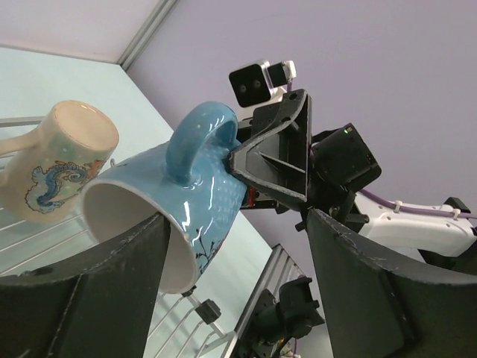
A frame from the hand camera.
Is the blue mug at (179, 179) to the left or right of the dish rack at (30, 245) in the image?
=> right
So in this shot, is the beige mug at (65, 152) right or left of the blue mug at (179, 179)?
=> left
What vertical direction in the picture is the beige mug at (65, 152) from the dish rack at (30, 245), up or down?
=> up
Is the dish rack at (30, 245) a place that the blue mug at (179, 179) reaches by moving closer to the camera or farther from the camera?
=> farther
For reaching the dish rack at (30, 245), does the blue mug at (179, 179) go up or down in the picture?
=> down
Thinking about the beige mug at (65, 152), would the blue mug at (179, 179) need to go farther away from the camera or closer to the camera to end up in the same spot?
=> farther
